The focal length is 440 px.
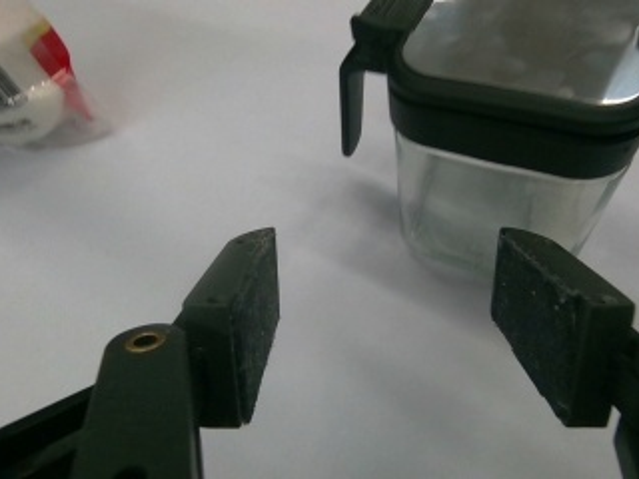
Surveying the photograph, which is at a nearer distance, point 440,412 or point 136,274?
point 440,412

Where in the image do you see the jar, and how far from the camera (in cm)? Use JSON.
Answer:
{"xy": [520, 130], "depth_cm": 11.0}

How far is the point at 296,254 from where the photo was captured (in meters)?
0.200

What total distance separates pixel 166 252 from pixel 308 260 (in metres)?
0.071

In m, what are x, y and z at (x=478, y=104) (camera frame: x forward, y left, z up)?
(0.111, -0.042, 0.036)

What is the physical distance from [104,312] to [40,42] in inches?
5.84

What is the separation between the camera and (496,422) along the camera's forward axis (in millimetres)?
145

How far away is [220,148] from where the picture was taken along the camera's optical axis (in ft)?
0.821

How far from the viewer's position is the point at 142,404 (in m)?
0.057

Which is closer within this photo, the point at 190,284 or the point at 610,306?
the point at 610,306

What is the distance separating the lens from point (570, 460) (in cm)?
13.4

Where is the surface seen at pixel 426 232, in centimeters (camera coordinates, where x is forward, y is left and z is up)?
(17.5, -4.4, 0.3)

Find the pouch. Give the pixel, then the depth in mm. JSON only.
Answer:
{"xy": [4, 74], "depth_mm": 232}

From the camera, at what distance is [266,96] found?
0.270 metres

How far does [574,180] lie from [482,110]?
0.112 feet

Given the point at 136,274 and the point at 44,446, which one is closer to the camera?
the point at 44,446

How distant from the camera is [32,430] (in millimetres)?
64

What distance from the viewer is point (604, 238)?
0.174 metres
